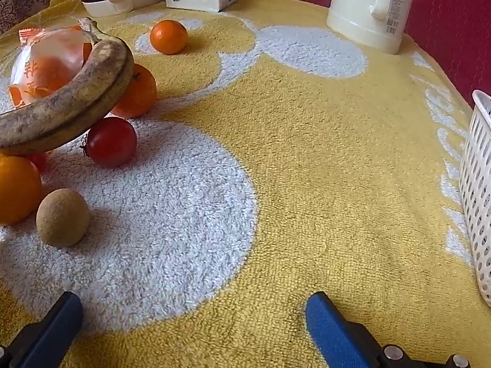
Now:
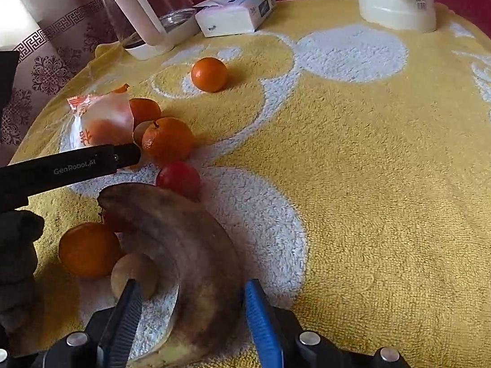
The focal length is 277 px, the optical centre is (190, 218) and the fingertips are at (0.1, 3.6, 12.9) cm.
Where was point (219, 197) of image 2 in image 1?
[165, 149]
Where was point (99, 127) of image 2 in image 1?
[47, 62]
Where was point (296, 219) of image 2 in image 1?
[247, 180]
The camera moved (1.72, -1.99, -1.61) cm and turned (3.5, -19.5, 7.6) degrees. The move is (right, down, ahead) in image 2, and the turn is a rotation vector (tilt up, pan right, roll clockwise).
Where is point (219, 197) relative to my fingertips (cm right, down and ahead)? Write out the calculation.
Same point in image 1: (165, 149)
Lens distortion: small
Corrected for the turn = (165, 149) rotated by (-3.5, 19.5, -7.6) degrees = (252, 163)
Parallax in y = 163 - 197 = -34 px
Pixels from centre = 163 - 218 = -55 px
Depth = (focal length * move down - pixels from centre * move ahead) / parallax = (277 * (-1.99) - (-55) * (-1.61)) / (-34) = (-551.23 - 88.55) / (-34) = -639.78 / (-34) = 18.8 cm
Right of the camera = (x - centre x) * depth / focal length = (219 - 190) * 18.8 / 277 = 2.0 cm
Down from the camera = (y - centre y) * depth / focal length = (197 - 218) * 18.8 / 277 = -1.4 cm
From the fingertips = (right, down, depth) - fingertips = (2.0, -1.4, 18.8) - (0.1, 3.6, 12.9) = (1.9, -5.0, 5.9) cm
Between the fingers? no
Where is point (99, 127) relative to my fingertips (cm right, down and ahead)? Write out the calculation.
Same point in image 1: (47, 62)
Lens distortion: too large to triangulate
Depth ~ 22.0 cm
Right of the camera ~ -7.9 cm
Down from the camera ~ -7.8 cm
From the fingertips = (right, down, depth) - fingertips = (-7.9, -7.8, 22.0) - (0.1, 3.6, 12.9) = (-8.0, -11.4, 9.1) cm
Between the fingers? no
